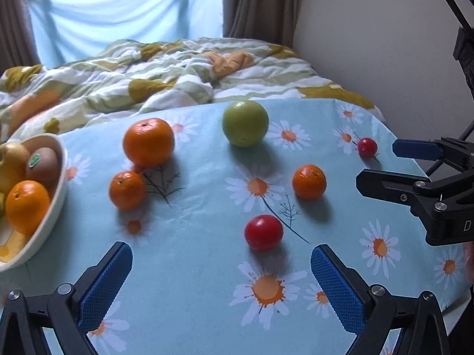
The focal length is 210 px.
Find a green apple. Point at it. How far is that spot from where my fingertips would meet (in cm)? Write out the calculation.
Where the fingertips would meet: pixel (221, 239), depth ≈ 13.1 cm
Green apple: pixel (245, 123), depth ≈ 21.7 cm
Forward = object depth - fingertip depth = 21.7 - 13.1 = 8.6 cm
Right of the fingertips ≈ 2.4 cm
Down from the fingertips ≈ -9.8 cm
Straight-line distance = √(forward² + right² + down²) = √(8.6² + 2.4² + (-9.8)²) = 13.3 cm
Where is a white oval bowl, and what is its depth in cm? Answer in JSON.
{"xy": [48, 228], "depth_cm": 15.2}
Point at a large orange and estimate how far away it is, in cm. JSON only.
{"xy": [148, 142], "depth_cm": 19.8}
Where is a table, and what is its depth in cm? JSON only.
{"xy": [190, 317], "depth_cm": 14.2}
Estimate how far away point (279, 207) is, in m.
0.204
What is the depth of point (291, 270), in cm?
16.7
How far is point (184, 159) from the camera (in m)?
0.237
